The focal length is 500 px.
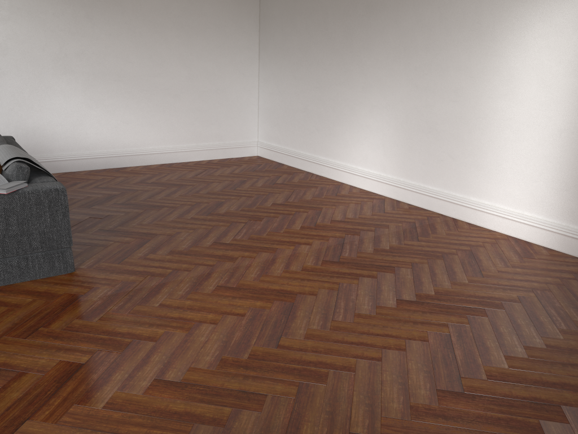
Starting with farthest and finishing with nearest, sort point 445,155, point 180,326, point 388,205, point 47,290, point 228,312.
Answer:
point 388,205, point 445,155, point 47,290, point 228,312, point 180,326

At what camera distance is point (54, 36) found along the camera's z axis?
246 inches

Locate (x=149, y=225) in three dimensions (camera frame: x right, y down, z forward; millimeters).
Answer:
(-1326, -26, 4748)

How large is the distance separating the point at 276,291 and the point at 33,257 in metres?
1.71

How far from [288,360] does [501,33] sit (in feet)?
12.1

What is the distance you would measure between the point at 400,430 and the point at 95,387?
56.5 inches

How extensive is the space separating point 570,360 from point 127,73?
6273 mm

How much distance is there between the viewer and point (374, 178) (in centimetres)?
620

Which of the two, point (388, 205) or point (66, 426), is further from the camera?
point (388, 205)

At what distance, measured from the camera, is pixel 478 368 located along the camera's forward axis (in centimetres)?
267

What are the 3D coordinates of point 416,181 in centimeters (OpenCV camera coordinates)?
(145, -53, 568)

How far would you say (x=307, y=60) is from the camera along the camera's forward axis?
697 centimetres

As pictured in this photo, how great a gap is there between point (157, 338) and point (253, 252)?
4.76ft

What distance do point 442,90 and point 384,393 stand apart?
3.75 metres

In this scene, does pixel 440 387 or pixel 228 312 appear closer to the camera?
pixel 440 387

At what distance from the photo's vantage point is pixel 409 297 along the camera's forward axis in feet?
11.3

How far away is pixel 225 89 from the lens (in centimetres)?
778

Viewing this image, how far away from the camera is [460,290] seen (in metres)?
3.59

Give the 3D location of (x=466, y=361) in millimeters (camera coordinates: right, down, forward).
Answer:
(966, 726, 2724)

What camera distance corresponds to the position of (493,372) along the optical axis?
264 cm

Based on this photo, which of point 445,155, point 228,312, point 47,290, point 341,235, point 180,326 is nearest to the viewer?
point 180,326

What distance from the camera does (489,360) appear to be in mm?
2737

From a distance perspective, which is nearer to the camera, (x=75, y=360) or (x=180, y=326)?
(x=75, y=360)
